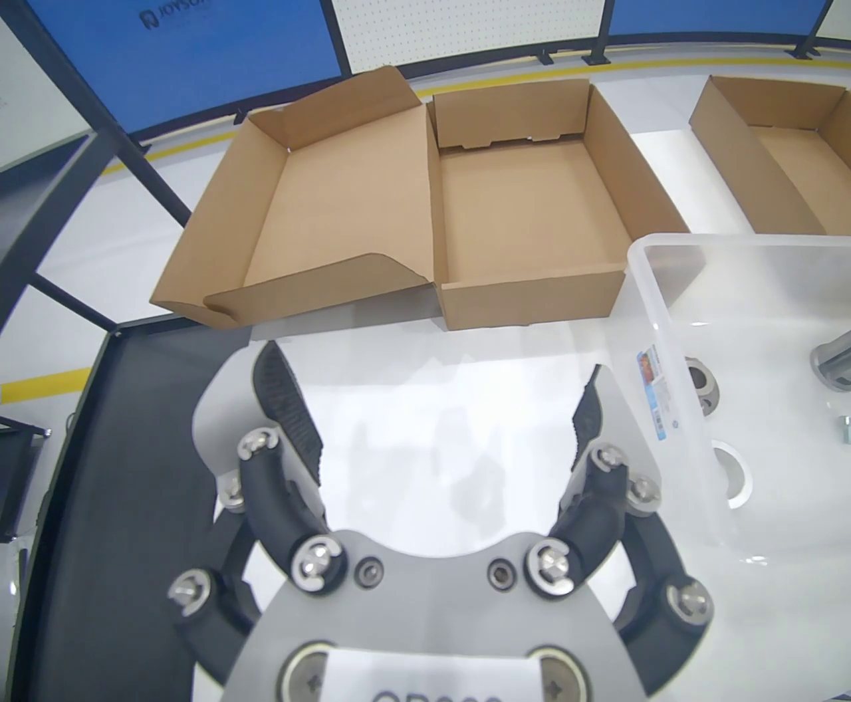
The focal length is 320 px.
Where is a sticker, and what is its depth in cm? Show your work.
Location: (654, 381)
Edge pixels: (646, 351), (666, 427)
Size in the image = sqrt((666 - 646)**2 + (427 - 351)**2) = 79 px
True size ~ 4.8 cm
Depth = focal length * true size / size in the image = 320 * 4.8 / 79 = 19.4 cm
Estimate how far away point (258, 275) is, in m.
0.31
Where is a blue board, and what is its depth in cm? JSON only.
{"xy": [157, 62], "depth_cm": 108.4}
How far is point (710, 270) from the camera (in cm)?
22.4
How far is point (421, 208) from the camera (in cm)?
28.6
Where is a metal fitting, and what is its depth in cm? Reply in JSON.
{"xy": [190, 588], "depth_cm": 6.7}
